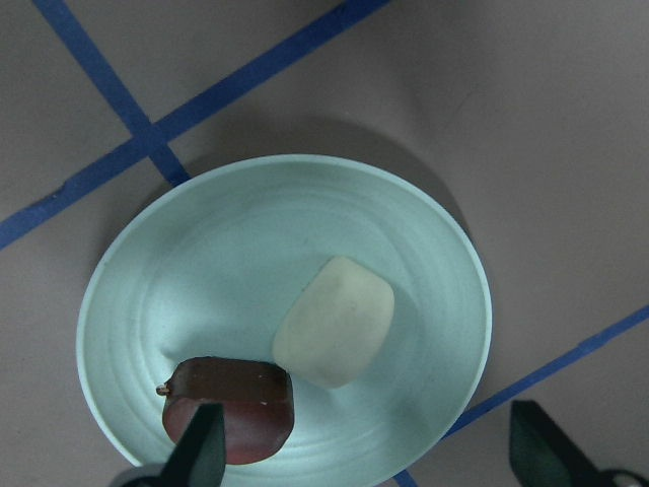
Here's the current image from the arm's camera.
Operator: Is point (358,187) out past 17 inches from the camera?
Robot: no
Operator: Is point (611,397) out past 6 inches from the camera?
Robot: yes
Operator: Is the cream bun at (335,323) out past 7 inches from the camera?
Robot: yes
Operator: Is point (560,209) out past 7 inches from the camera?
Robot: yes
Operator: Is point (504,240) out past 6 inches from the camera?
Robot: yes
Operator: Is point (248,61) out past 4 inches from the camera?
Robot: yes
